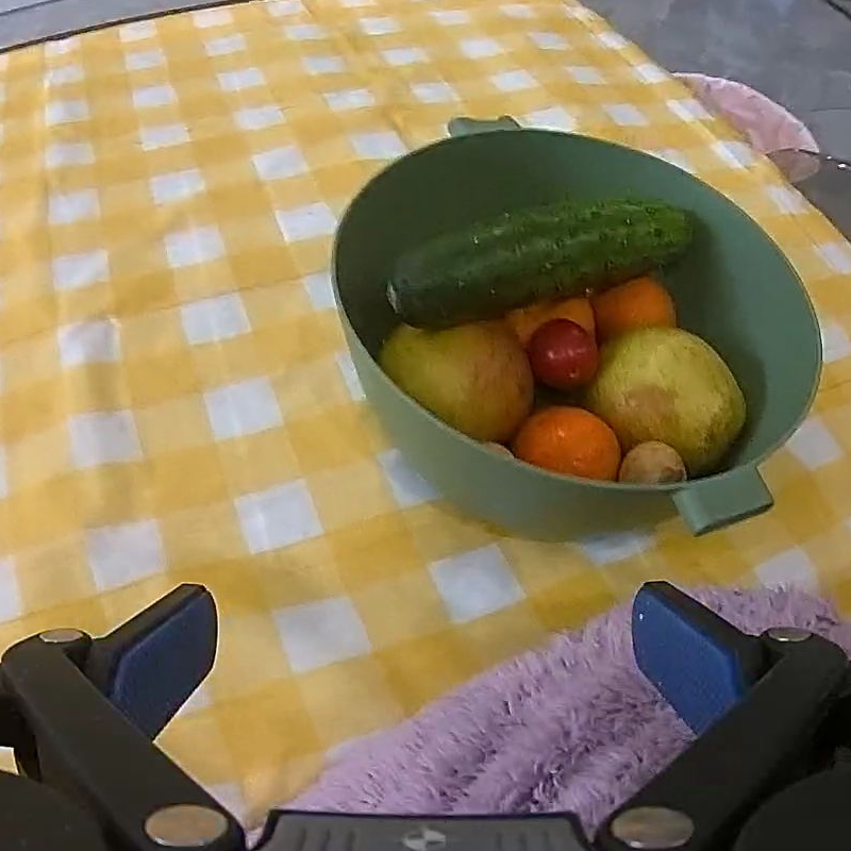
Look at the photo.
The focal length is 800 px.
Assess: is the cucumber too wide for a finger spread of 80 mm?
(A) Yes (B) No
(B) No

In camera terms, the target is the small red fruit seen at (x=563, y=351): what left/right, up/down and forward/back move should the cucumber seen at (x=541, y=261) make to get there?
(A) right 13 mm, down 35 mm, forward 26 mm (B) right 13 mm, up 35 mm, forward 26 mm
(A) right 13 mm, down 35 mm, forward 26 mm

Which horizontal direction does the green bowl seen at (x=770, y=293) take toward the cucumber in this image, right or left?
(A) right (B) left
(B) left

